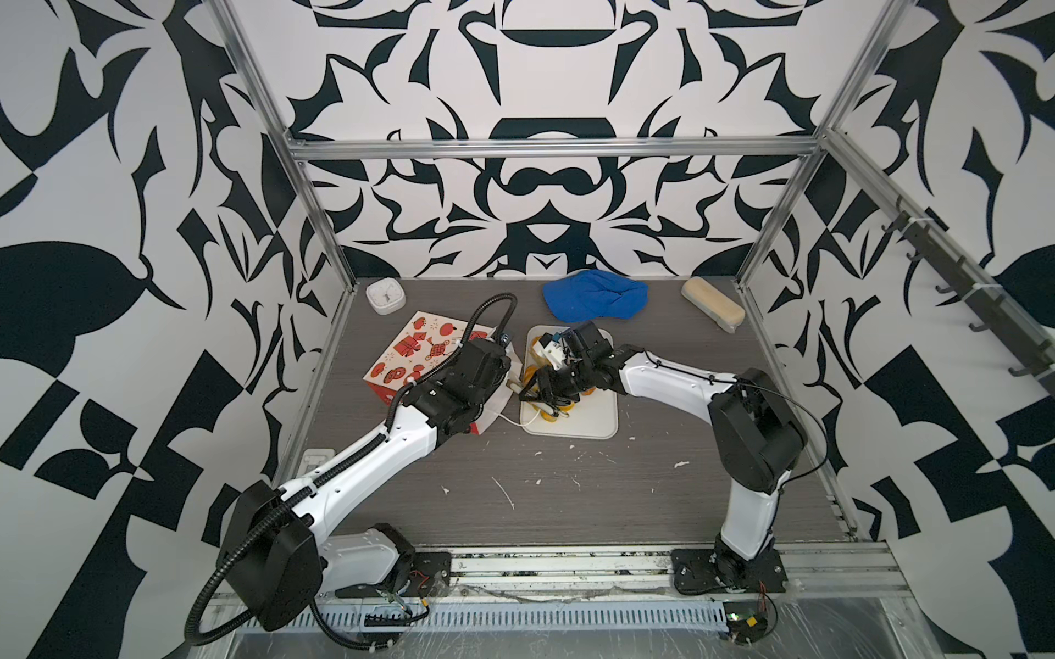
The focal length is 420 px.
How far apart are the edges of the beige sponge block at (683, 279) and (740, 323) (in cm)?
18.7
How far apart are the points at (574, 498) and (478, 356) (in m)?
0.425
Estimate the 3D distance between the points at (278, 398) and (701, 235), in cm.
113.6
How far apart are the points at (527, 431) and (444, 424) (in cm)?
39.7
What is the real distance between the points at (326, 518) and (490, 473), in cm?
47.8
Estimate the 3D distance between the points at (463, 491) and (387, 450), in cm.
40.6
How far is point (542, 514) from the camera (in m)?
0.823
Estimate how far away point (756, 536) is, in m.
0.600
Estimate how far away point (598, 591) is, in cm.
73.4
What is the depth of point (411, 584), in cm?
73.3
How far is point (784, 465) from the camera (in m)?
0.506
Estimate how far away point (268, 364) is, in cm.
90.6
